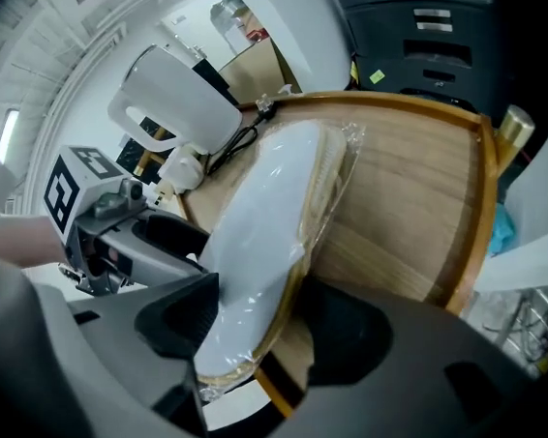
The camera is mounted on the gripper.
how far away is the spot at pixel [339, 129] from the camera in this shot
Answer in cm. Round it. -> Its depth is about 14 cm.
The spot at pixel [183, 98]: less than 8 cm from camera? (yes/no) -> No.
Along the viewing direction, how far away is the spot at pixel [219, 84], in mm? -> Looks like 411 mm.
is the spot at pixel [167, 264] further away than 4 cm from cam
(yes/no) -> Yes.
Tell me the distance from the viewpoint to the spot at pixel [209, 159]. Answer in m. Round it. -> It's 0.32 m away.
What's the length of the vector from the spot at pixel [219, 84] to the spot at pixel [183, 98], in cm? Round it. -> Looks like 36 cm.
